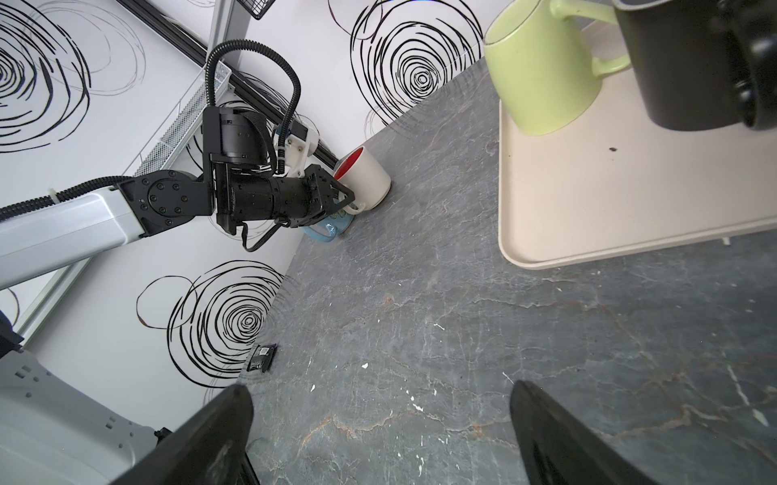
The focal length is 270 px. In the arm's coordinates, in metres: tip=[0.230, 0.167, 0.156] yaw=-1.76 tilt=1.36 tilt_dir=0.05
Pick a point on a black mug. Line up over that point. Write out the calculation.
Black mug: pixel (692, 57)
Spot straight below the gripper: (561, 457)
Error right in the picture ~ 0.169 m
Error up in the picture ~ 0.155 m
Picture right, in the arm's axes = (cos(yaw), sin(yaw)) = (cos(-1.76), sin(-1.76)) = (-0.188, -0.982)
Picture up, in the arm's axes = (-sin(yaw), cos(yaw)) = (0.982, -0.188)
Move = error right * picture right + error up * picture up = 0.169 * (-0.188, -0.982) + 0.155 * (0.982, -0.188) = (0.120, -0.195) m
New position = tip + move = (0.230, 0.167) + (0.120, -0.195) = (0.350, -0.028) m
Length of the move = sqrt(0.120**2 + (-0.195)**2) = 0.229 m
Already lined up (within 0.02 m)? 0.229 >= 0.02, so no
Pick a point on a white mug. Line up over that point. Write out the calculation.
White mug: pixel (360, 172)
Spot straight below the gripper: (561, 457)
Error right in the picture ~ -0.136 m
Error up in the picture ~ 0.377 m
Picture right, in the arm's axes = (cos(yaw), sin(yaw)) = (cos(-1.76), sin(-1.76)) = (-0.188, -0.982)
Picture up, in the arm's axes = (-sin(yaw), cos(yaw)) = (0.982, -0.188)
Move = error right * picture right + error up * picture up = -0.136 * (-0.188, -0.982) + 0.377 * (0.982, -0.188) = (0.396, 0.063) m
New position = tip + move = (0.230, 0.167) + (0.396, 0.063) = (0.626, 0.230) m
Length of the move = sqrt(0.396**2 + 0.063**2) = 0.401 m
Already lined up (within 0.02 m)? 0.401 >= 0.02, so no
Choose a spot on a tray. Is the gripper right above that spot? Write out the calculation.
Tray: pixel (616, 186)
Spot straight below the gripper: (561, 457)
Error right in the picture ~ 0.112 m
Error up in the picture ~ 0.151 m
Picture right, in the arm's axes = (cos(yaw), sin(yaw)) = (cos(-1.76), sin(-1.76)) = (-0.188, -0.982)
Picture up, in the arm's axes = (-sin(yaw), cos(yaw)) = (0.982, -0.188)
Move = error right * picture right + error up * picture up = 0.112 * (-0.188, -0.982) + 0.151 * (0.982, -0.188) = (0.127, -0.138) m
New position = tip + move = (0.230, 0.167) + (0.127, -0.138) = (0.357, 0.029) m
Length of the move = sqrt(0.127**2 + (-0.138)**2) = 0.188 m
Lined up (within 0.02 m)? 0.188 >= 0.02, so no
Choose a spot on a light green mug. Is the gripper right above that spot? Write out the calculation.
Light green mug: pixel (546, 71)
Spot straight below the gripper: (561, 457)
Error right in the picture ~ 0.124 m (measured parallel to the ground, though from here the point appears left of the landing spot)
Error up in the picture ~ 0.247 m
Picture right, in the arm's axes = (cos(yaw), sin(yaw)) = (cos(-1.76), sin(-1.76)) = (-0.188, -0.982)
Picture up, in the arm's axes = (-sin(yaw), cos(yaw)) = (0.982, -0.188)
Move = error right * picture right + error up * picture up = 0.124 * (-0.188, -0.982) + 0.247 * (0.982, -0.188) = (0.219, -0.168) m
New position = tip + move = (0.230, 0.167) + (0.219, -0.168) = (0.449, -0.001) m
Length of the move = sqrt(0.219**2 + (-0.168)**2) = 0.276 m
Lined up (within 0.02 m)? 0.276 >= 0.02, so no
